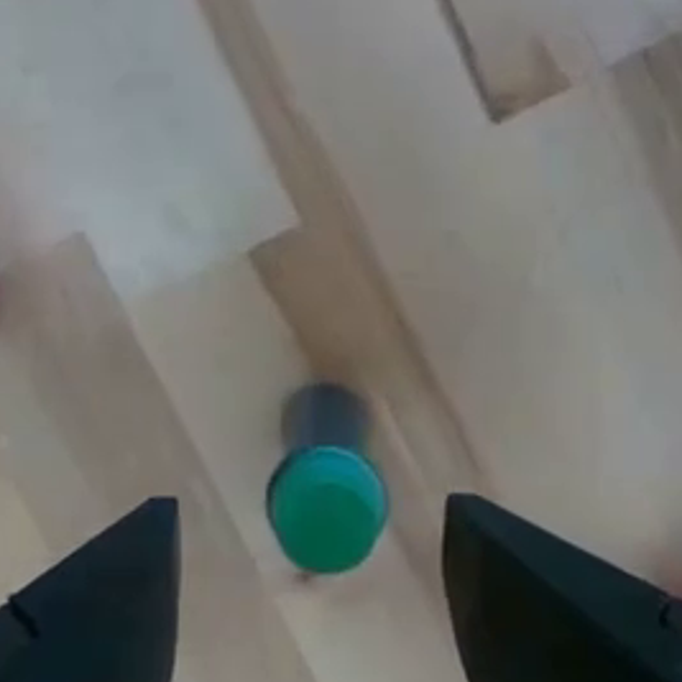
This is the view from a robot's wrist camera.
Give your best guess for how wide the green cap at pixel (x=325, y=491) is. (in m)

0.018 meters

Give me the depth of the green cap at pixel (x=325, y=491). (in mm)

129 millimeters

